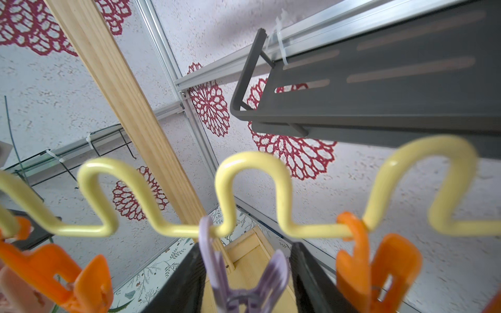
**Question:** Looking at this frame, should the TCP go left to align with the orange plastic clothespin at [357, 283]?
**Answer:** no

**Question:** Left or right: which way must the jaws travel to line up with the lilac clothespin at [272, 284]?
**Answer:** right

